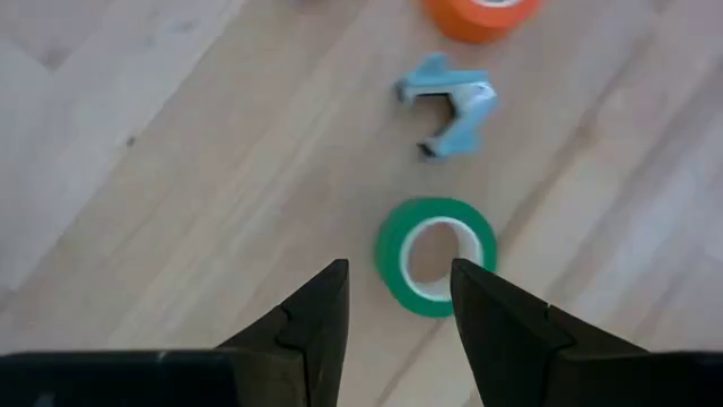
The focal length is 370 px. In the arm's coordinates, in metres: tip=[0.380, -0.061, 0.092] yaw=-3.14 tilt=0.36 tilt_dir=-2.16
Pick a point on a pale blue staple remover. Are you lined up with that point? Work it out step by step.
Pale blue staple remover: pixel (463, 85)
Where the gripper would land: (348, 233)
Error right in the picture ≈ 0.056 m
Error up in the picture ≈ 0.078 m
Picture right, in the arm's axes = (cos(yaw), sin(yaw)) = (cos(-3.14), sin(-3.14)) = (-1.000, -0.002)
Picture up, in the arm's axes = (-sin(yaw), cos(yaw)) = (0.002, -1.000)
Move = error right × picture right + error up × picture up = 0.056 × (-1.000, -0.002) + 0.078 × (0.002, -1.000) = (-0.056, -0.078) m
Goal = tip + move = (0.380, -0.061) + (-0.056, -0.078) = (0.324, -0.139) m
Distance to move = √((-0.056)² + (-0.078)²) = 0.096 m
Lined up (within 0.02 m)? 0.096 ≥ 0.02, so no
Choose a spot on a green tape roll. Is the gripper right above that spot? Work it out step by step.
Green tape roll: pixel (423, 297)
Where the gripper would land: (348, 233)
Error right in the picture ≈ 0.034 m
Error up in the picture ≈ -0.030 m
Picture right, in the arm's axes = (cos(yaw), sin(yaw)) = (cos(-3.14), sin(-3.14)) = (-1.000, -0.002)
Picture up, in the arm's axes = (-sin(yaw), cos(yaw)) = (0.002, -1.000)
Move = error right × picture right + error up × picture up = 0.034 × (-1.000, -0.002) + (-0.030) × (0.002, -1.000) = (-0.034, 0.030) m
Goal = tip + move = (0.380, -0.061) + (-0.034, 0.030) = (0.346, -0.031) m
Distance to move = √((-0.034)² + 0.030²) = 0.045 m
Lined up (within 0.02 m)? 0.045 ≥ 0.02, so no
